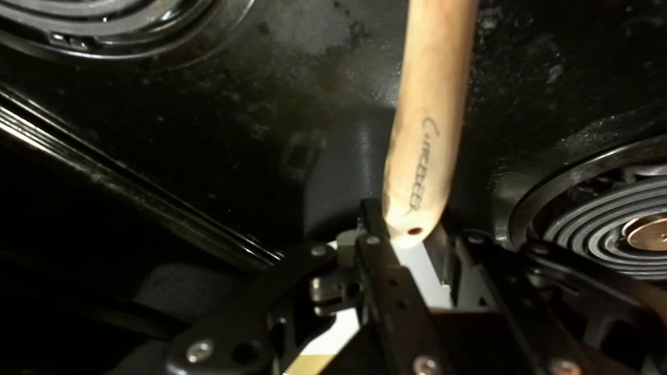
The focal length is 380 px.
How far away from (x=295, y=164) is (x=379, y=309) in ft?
0.73

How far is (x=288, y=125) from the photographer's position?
10.37 inches

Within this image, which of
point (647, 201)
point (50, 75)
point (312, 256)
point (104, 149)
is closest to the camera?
point (312, 256)

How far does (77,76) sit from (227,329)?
0.23m

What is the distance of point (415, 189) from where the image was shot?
14.0 cm

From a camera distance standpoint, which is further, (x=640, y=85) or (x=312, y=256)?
(x=640, y=85)

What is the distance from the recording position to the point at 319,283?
11.4cm

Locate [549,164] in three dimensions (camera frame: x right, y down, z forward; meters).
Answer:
(0.150, -0.017, 0.268)

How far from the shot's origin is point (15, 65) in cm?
24.2

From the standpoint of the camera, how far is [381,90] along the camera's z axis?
0.23 meters

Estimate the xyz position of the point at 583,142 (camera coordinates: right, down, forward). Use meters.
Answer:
(0.160, -0.029, 0.246)

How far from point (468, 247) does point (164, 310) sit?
12.65 inches

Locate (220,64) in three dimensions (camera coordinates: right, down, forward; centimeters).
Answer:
(-6.8, -7.3, 22.5)

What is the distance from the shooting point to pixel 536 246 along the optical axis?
0.12 metres

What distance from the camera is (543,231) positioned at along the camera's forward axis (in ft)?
1.08

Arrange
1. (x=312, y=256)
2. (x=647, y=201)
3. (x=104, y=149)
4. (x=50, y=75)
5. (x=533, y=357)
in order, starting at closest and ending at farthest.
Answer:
(x=533, y=357) < (x=312, y=256) < (x=50, y=75) < (x=647, y=201) < (x=104, y=149)

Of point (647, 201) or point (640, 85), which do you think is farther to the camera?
point (647, 201)

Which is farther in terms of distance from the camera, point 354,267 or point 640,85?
point 640,85

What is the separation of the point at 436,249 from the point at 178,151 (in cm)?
22.7

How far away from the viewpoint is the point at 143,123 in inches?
10.87

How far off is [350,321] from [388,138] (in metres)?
0.15

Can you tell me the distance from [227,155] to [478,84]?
18.8cm

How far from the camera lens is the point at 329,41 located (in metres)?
0.20
